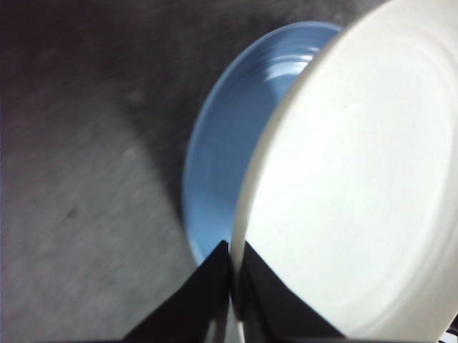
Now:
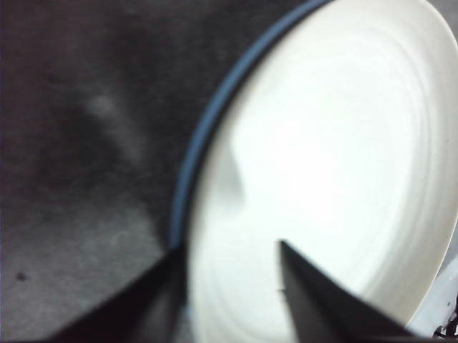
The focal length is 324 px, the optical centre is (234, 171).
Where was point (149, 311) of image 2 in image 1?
on the gripper
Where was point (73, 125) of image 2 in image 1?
[116, 111]
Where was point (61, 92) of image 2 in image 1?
[110, 89]
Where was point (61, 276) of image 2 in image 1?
[100, 216]
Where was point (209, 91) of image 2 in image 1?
[204, 95]
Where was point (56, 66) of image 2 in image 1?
[109, 73]
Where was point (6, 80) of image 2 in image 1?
[78, 79]
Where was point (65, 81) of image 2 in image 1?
[113, 83]
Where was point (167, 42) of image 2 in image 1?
[177, 62]
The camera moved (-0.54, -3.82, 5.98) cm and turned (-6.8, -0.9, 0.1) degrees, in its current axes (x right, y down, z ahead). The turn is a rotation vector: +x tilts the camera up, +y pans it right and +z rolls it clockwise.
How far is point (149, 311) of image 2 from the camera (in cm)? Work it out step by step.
Match in image 1: it moves with the camera, so can't triangulate
Depth ≈ 8.0 cm
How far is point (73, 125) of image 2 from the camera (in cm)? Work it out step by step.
Match in image 1: (116, 111)
Lens distortion: small
Corrected for the turn = (116, 111) rotated by (6.8, 0.9, -0.1) degrees = (118, 71)
Parallax in y = 71 - 125 = -54 px
Pixels from centre = 71 - 171 = -100 px
Depth = (focal length · move down - pixels from centre · move ahead) / parallax = (324 · (-3.82) - (-100) · 5.98) / (-54) = (-1237.68 - (-598)) / (-54) = -639.68 / (-54) = 11.8 cm
